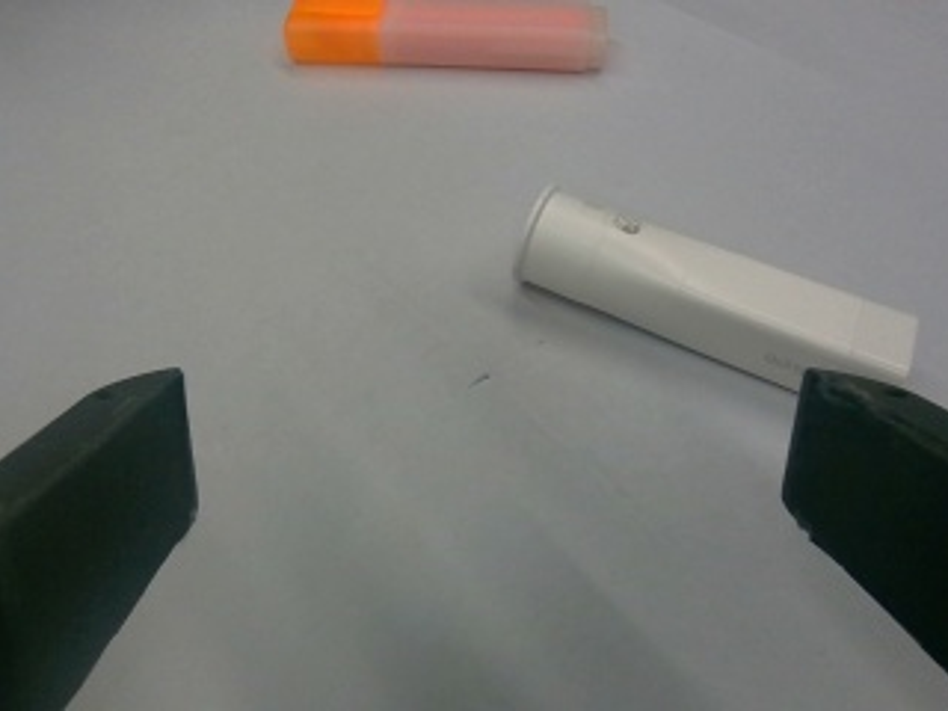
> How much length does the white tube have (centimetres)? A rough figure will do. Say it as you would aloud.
nine centimetres
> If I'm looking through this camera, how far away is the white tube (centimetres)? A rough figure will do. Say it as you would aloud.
fifteen centimetres
